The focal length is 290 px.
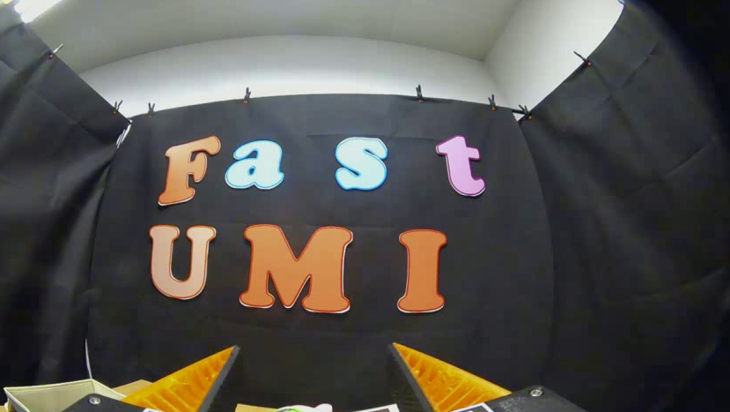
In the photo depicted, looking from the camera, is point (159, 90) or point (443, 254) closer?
point (443, 254)

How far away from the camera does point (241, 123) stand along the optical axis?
1.143 m

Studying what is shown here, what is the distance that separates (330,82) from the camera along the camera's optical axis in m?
1.855

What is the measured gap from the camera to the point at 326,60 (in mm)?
1974

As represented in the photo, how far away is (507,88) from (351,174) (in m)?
2.078

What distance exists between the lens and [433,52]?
224.4 cm

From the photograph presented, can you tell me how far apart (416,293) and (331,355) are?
34.3 cm

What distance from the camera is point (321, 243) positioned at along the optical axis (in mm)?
912

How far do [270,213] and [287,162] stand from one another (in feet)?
0.778

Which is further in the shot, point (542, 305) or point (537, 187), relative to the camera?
point (537, 187)

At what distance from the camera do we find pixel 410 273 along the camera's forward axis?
89.2 centimetres

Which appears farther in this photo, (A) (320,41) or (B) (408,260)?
(A) (320,41)

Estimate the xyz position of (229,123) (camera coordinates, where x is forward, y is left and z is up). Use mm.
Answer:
(1143, 586, 435)

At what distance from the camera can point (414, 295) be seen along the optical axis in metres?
0.862

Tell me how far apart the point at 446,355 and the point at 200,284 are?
867 mm

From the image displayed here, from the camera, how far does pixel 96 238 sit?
80.2cm

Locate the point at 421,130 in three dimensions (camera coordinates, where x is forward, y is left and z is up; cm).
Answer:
(114.9, -24.1, 35.9)
